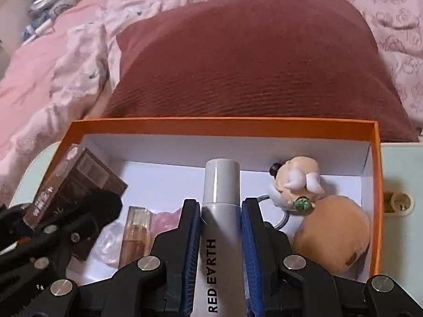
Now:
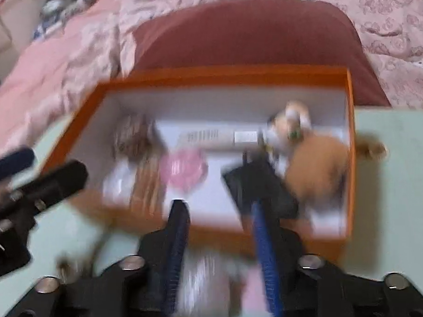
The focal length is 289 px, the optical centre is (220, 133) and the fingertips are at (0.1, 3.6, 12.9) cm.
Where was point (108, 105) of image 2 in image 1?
[84, 146]
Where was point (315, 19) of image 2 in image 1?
[324, 25]
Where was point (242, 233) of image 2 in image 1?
out of view
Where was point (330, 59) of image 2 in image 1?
[345, 82]
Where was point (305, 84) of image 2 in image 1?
[316, 132]
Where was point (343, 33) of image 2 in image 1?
[358, 40]
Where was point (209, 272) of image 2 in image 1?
out of view
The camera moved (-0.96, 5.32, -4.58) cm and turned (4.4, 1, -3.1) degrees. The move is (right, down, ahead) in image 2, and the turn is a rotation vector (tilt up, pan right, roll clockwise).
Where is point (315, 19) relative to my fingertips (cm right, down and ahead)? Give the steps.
Same point in image 1: (324, 25)
Lens distortion: too large to triangulate
Depth by eye ≈ 28.8 cm
Right of the camera ≈ 10.5 cm
Down from the camera ≈ -12.5 cm
From the fingertips = (right, down, depth) - fingertips = (10.5, -12.5, 28.8) - (0.1, 3.6, 12.9) = (10.4, -16.1, 15.9) cm
Is that point where the fingertips would close? no
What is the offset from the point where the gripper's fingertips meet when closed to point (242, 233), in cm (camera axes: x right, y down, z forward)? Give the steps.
Same point in image 1: out of view, so can't triangulate
Depth by eye ≈ 15.1 cm
Right of the camera ≈ 1.2 cm
Down from the camera ≈ 5.5 cm
From the fingertips = (right, down, depth) - fingertips = (1.2, 5.5, 15.1) - (0.1, 3.6, 12.9) = (1.1, 1.9, 2.2) cm
Is that point where the fingertips would close? no
